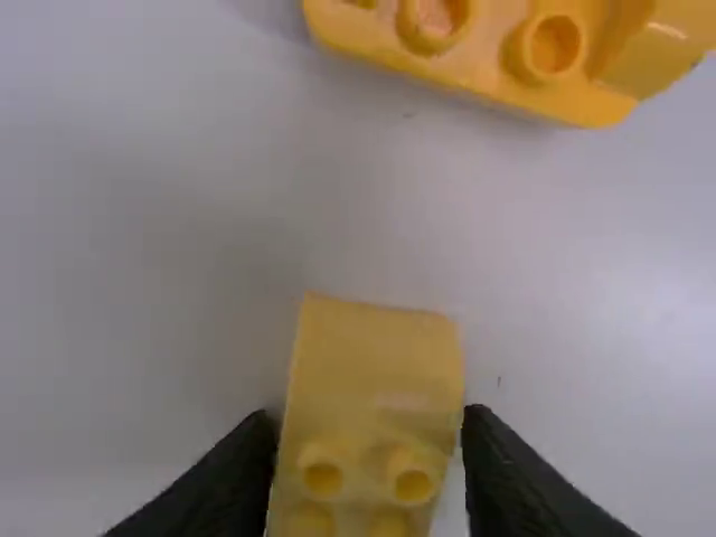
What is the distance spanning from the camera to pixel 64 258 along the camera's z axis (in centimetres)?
8.4

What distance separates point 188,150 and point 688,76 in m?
0.10

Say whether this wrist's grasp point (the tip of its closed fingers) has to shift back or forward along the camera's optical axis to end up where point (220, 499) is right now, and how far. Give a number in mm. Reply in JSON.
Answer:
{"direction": "back", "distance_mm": 32}

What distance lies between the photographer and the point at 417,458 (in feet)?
0.25

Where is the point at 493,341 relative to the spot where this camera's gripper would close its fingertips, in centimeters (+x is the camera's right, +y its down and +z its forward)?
(2.8, -1.9, 0.5)

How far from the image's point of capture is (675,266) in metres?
0.10

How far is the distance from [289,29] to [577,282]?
7.9 cm

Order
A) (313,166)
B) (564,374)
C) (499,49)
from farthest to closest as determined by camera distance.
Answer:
(564,374) > (313,166) > (499,49)

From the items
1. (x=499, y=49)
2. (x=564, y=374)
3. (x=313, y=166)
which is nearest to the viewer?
(x=499, y=49)

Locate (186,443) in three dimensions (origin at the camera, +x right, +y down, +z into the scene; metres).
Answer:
(-0.042, 0.039, 0.100)

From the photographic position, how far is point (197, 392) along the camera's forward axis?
3.78 inches

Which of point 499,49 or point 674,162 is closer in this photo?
point 499,49

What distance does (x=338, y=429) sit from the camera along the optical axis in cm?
7.4

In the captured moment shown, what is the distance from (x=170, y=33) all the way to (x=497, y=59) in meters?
0.06

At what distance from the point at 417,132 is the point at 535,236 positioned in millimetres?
34

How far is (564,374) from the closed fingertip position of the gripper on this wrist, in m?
0.05

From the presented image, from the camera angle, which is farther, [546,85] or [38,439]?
[38,439]

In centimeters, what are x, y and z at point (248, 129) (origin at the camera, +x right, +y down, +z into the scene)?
(-2.2, -2.7, 8.1)

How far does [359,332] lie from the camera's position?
80mm

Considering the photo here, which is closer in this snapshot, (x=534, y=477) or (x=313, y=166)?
(x=534, y=477)

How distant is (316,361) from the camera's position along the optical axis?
7.4 centimetres

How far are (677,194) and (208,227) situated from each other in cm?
9.9

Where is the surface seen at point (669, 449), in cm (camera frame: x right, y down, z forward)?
(8.1, 4.7, 11.6)

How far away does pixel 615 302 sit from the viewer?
0.328 ft

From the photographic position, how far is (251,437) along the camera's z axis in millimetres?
78

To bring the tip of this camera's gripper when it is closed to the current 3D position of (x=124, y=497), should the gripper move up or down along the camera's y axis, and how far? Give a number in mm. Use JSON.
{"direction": "down", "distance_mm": 19}

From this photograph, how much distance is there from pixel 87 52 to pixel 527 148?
82 mm
